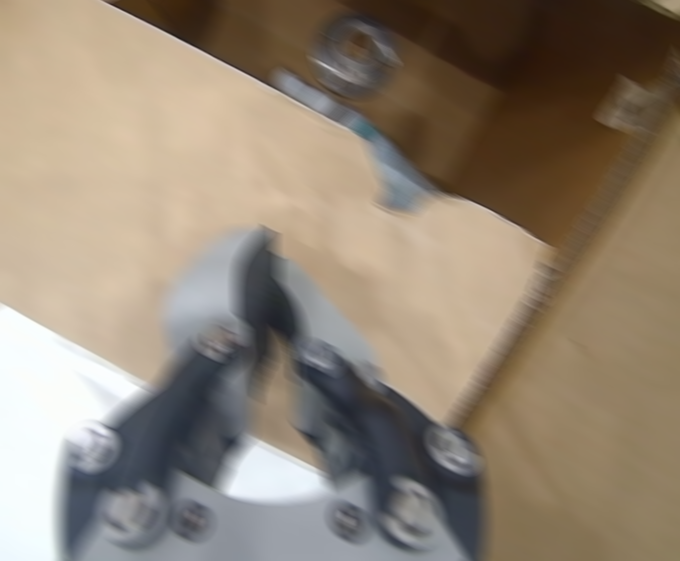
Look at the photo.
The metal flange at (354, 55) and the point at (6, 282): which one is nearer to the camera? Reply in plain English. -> The point at (6, 282), it seems.
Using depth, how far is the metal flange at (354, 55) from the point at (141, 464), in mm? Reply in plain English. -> My estimate is 271 millimeters.
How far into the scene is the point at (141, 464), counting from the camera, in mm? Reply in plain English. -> Looks like 62 millimeters.
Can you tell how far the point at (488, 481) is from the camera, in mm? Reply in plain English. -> Approximately 143 millimeters.
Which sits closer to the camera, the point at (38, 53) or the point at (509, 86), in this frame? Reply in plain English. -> The point at (38, 53) sits closer.
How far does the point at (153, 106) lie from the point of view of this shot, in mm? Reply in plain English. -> I'd say 117 millimeters.
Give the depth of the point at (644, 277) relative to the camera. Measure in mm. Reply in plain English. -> That's 133 millimeters.
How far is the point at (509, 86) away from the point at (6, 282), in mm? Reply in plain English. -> Just about 315 millimeters.
